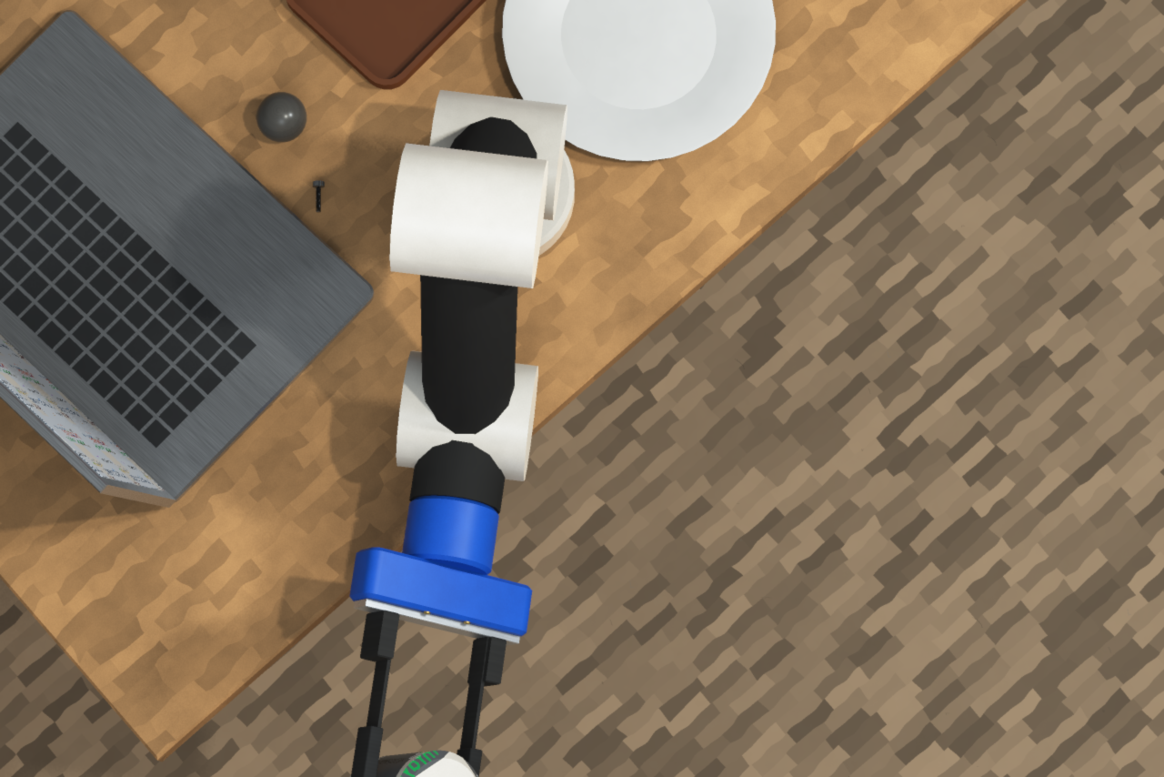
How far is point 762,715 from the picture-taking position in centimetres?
301.7

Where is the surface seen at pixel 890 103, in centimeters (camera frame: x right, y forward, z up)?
(24.5, 224.5, 22.7)

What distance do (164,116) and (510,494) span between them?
0.928 meters

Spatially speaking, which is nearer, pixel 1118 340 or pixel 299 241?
pixel 299 241

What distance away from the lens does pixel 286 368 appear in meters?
2.193

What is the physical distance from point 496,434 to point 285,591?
23.4cm

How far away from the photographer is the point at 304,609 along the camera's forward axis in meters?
2.171

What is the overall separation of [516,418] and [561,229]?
8.18 inches

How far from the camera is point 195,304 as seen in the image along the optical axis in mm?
2201

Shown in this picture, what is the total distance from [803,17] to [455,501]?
1.666ft

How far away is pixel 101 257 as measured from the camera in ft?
7.245

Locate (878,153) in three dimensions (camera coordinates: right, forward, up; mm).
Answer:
(328, 3130, 261)

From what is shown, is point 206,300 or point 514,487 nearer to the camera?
point 206,300

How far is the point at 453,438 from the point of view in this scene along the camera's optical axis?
2.065 m

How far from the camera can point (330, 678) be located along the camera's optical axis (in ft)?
9.921

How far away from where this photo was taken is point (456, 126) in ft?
6.794

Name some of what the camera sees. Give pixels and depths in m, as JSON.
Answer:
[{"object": "ball", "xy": [281, 116], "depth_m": 2.202}]
